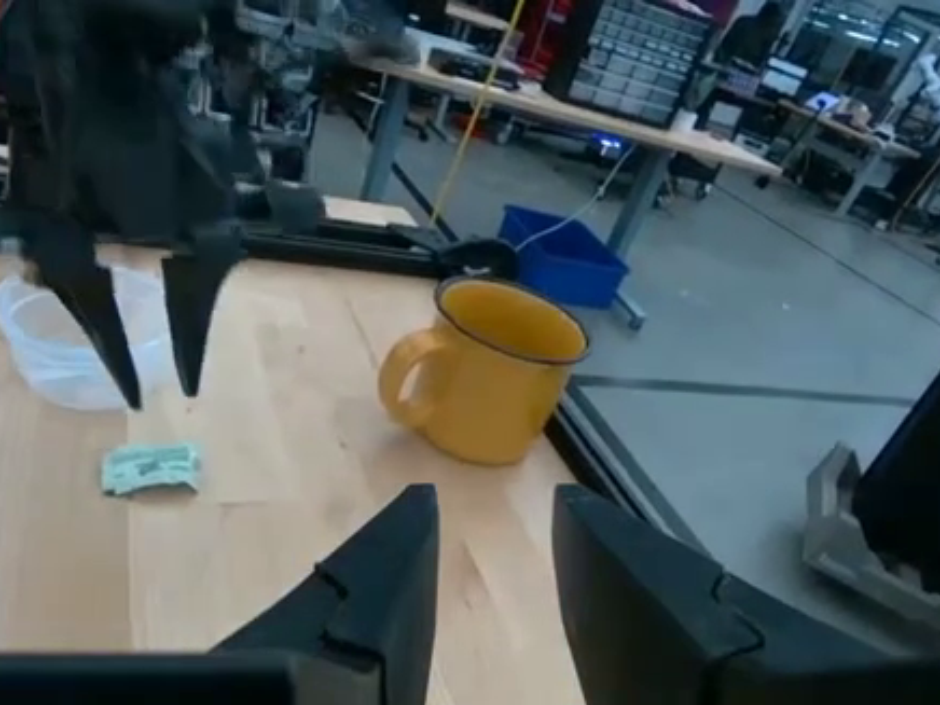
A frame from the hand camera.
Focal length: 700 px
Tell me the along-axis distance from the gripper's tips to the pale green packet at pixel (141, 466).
25.3 cm or so.
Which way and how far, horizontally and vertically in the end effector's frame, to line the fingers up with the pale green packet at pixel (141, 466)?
You'd move 17.0 cm left and 12.1 cm down.
